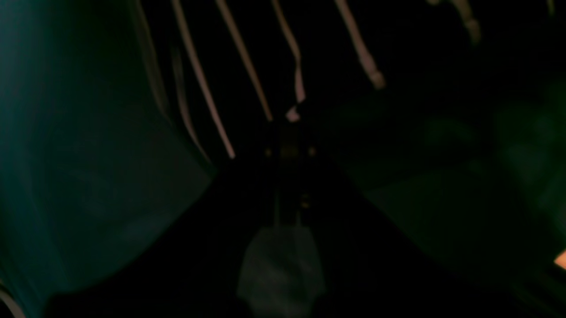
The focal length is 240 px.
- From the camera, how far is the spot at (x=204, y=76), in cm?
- approximately 15.1 centimetres
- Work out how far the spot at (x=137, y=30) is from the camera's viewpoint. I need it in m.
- approximately 0.152 metres
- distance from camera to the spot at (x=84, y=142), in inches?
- approximately 6.5 inches
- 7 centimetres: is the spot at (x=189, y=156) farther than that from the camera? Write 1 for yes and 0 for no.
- 1
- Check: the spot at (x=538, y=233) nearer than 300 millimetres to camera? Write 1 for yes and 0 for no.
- 1
